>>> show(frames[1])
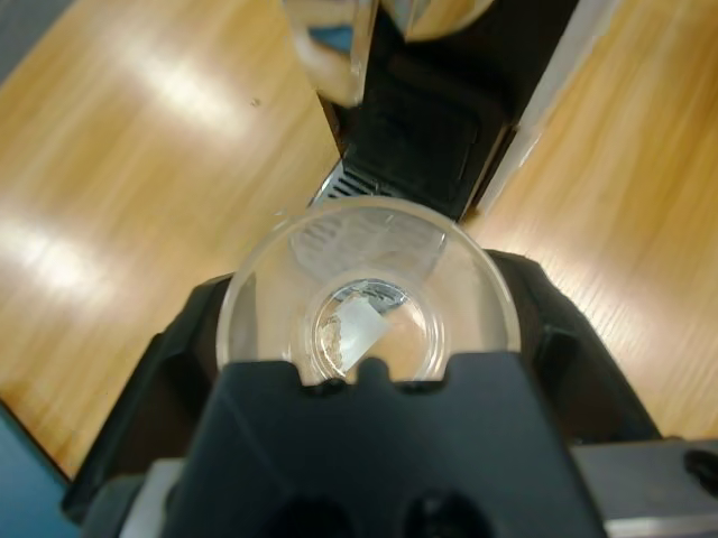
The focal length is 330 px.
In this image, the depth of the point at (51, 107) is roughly 26.5 centimetres.
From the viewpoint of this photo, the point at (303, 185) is 23.4 centimetres away.
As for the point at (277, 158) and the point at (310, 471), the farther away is the point at (277, 158).
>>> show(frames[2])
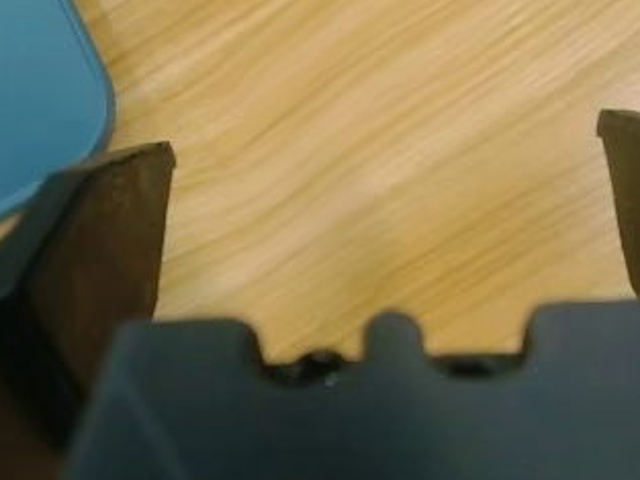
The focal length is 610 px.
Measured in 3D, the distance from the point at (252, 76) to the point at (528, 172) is 11.7 centimetres.
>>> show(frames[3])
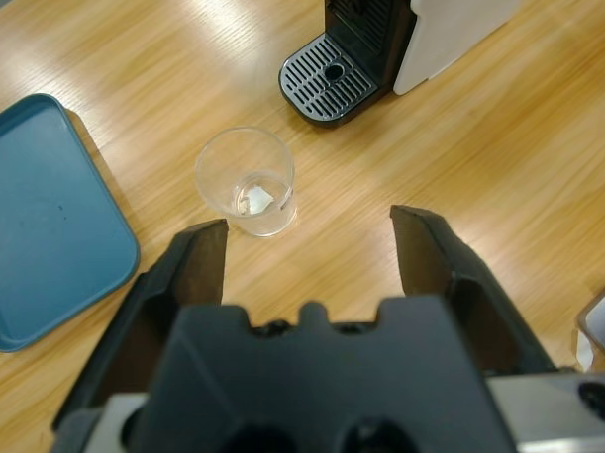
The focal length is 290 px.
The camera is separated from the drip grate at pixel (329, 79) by 29.3 centimetres.
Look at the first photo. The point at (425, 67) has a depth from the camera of 10.4 centimetres.
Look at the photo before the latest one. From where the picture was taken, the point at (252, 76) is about 24.7 centimetres away.
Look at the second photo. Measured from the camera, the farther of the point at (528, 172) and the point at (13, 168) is the point at (13, 168).
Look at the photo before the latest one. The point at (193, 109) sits 25.3 centimetres from the camera.
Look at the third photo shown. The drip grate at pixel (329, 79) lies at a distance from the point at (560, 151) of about 24.4 centimetres.
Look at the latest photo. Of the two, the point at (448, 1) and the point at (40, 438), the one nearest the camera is the point at (448, 1).
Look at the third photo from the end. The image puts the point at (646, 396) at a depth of 19.1 centimetres.
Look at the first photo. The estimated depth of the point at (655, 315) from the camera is 19.8 centimetres.
